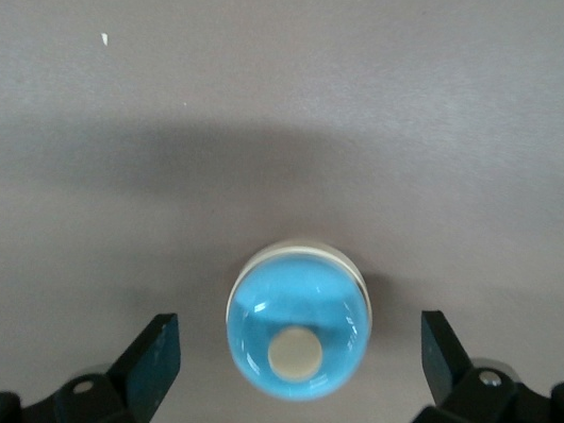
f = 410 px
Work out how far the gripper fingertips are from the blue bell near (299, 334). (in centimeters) approx. 1.2 cm
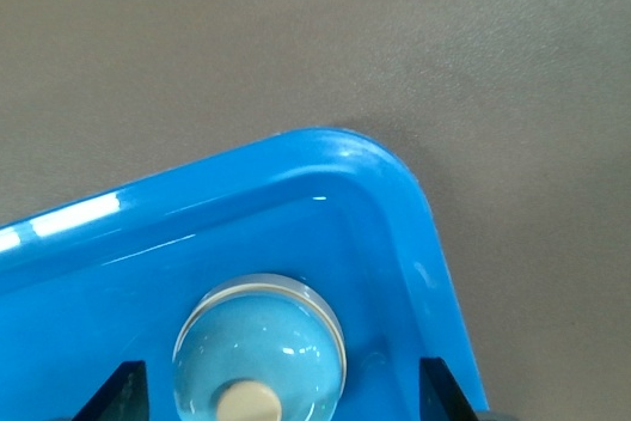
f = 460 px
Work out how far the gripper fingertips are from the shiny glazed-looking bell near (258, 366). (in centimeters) approx. 2.1 cm
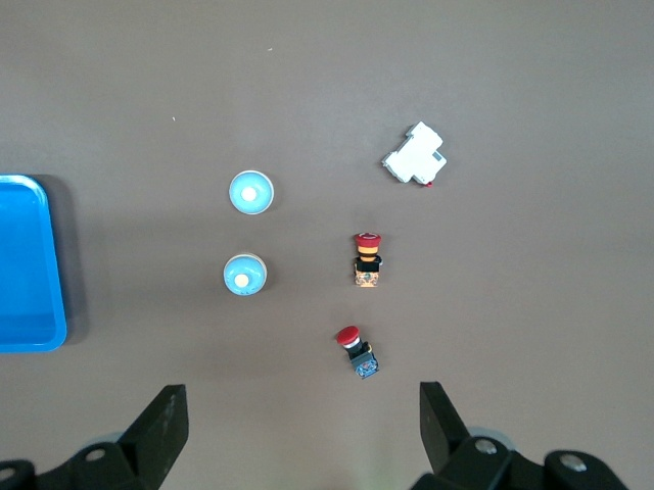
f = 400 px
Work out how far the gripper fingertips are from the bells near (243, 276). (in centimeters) approx. 42.2 cm
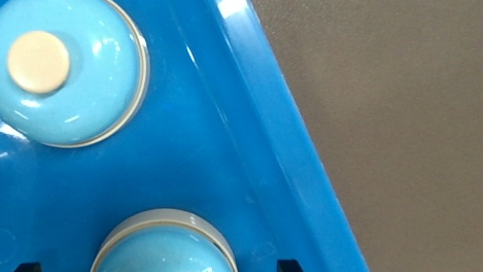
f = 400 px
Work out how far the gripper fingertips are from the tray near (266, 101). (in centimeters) approx. 8.1 cm
